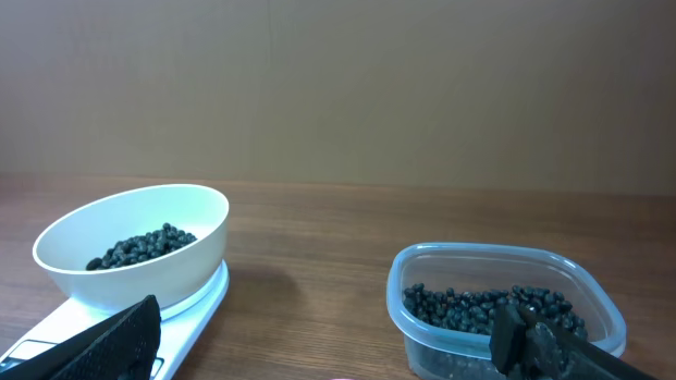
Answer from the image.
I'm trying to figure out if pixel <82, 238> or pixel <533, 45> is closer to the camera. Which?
Pixel <82, 238> is closer.

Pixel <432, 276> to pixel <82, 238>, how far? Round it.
Around 14 inches, point to point.

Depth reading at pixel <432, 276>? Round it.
Pixel <432, 276> sits about 13 inches away.

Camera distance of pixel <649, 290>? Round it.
About 15 inches.

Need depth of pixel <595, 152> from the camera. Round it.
Approximately 22 inches.

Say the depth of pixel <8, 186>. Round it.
Close to 27 inches.

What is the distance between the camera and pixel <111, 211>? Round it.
Maybe 15 inches.

